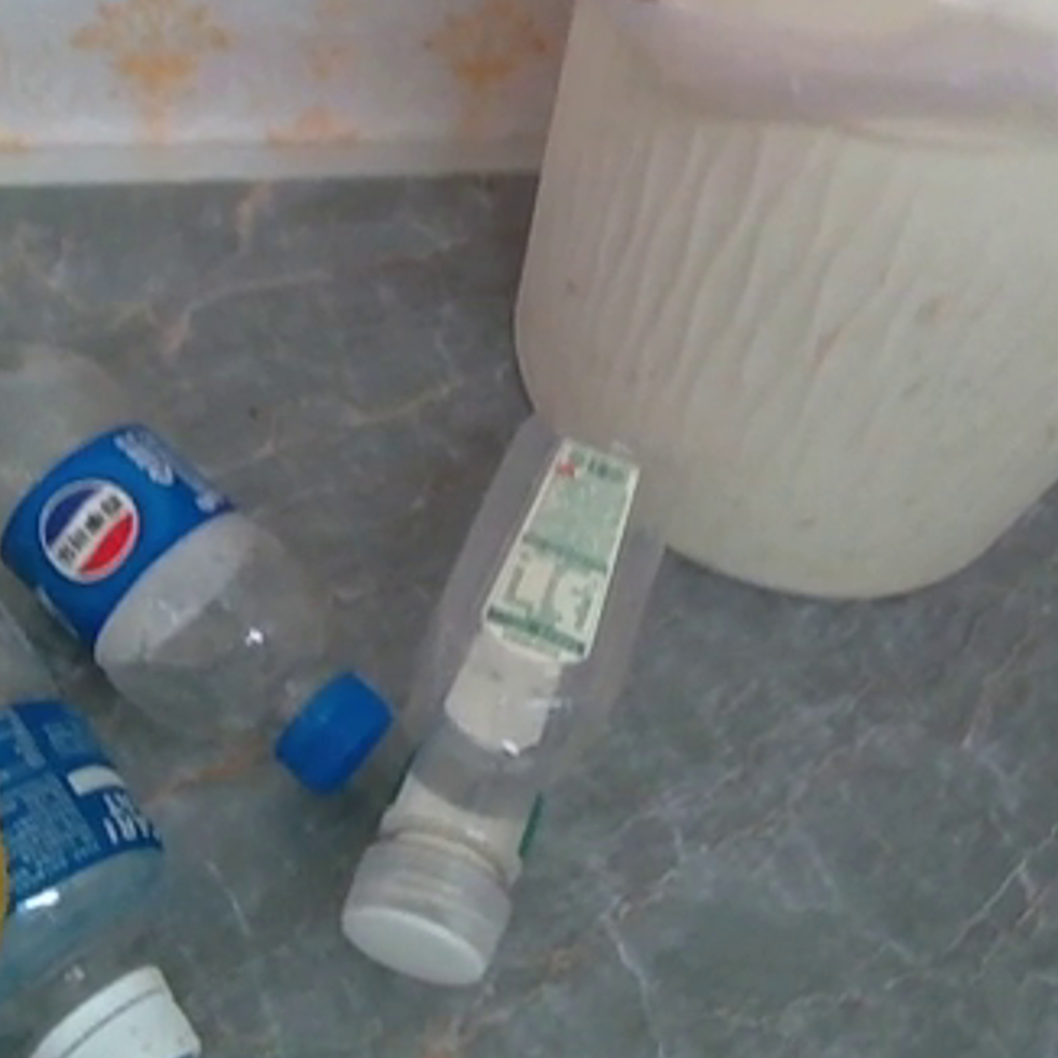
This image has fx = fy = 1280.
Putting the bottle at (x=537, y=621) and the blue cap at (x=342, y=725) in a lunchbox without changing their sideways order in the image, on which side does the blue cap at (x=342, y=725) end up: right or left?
Left.
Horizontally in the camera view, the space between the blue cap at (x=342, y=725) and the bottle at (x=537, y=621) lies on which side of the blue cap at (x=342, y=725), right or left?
Right.
